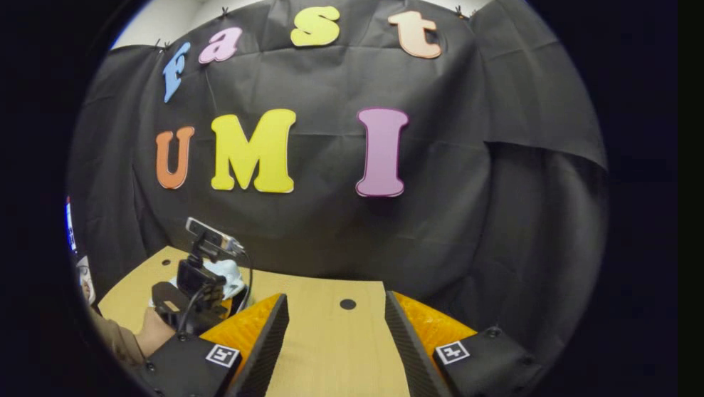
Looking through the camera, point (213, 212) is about 80.4 cm away.
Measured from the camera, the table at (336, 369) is 43.1 cm away.
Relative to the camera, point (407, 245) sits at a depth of 80.9 cm.
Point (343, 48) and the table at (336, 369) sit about 111.1 cm from each other.
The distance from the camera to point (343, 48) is 67.0 cm.
